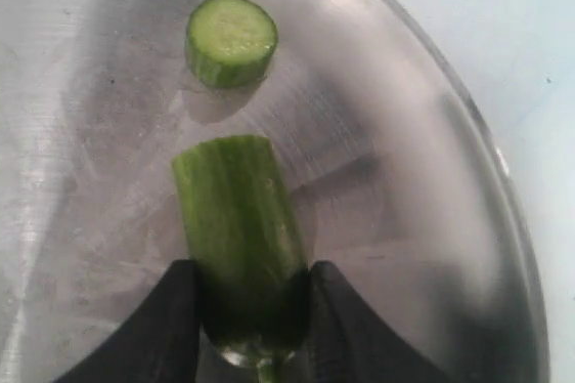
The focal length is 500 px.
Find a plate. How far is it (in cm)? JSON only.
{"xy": [61, 99], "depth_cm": 14.2}
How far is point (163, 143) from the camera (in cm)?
13.9
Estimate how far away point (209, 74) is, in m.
0.14
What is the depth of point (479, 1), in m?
0.17
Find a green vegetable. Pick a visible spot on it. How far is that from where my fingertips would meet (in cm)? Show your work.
Where the fingertips would meet: at (253, 297), depth ≈ 12.0 cm
Green vegetable: at (230, 32), depth ≈ 14.5 cm
Forward = object depth − fingertip depth = 14.5 − 12.0 = 2.5 cm
Right of the fingertips ≈ -0.6 cm
Down from the fingertips ≈ -6.9 cm
Straight-line distance = √(forward² + right² + down²) = √(2.5² + (-0.6)² + (-6.9)²) = 7.4 cm
